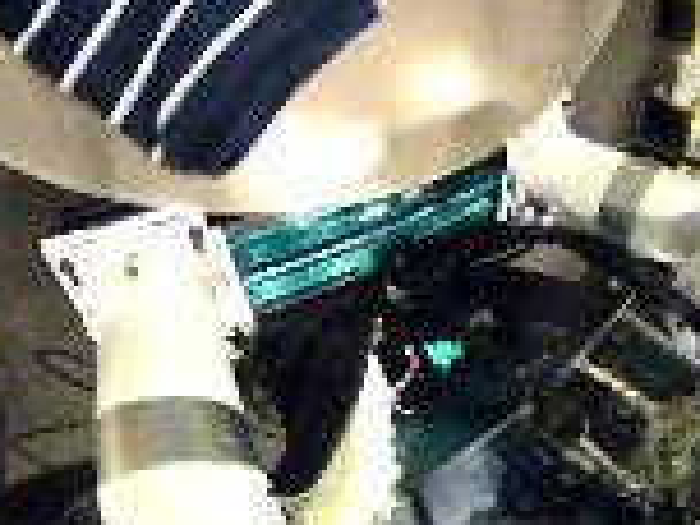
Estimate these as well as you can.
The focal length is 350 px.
[request] depth from camera for the spot at 536,80
[reply] around 0.261 m
[request] Could you estimate how far the spot at 149,34 is from the camera?
[reply] around 0.114 m
[request] Out of the spot at 149,324 and the spot at 163,43, which one is the farther away?
[reply] the spot at 149,324
[request] I need to know which is nearer the camera, the spot at 333,297 or the spot at 241,25.
[reply] the spot at 241,25
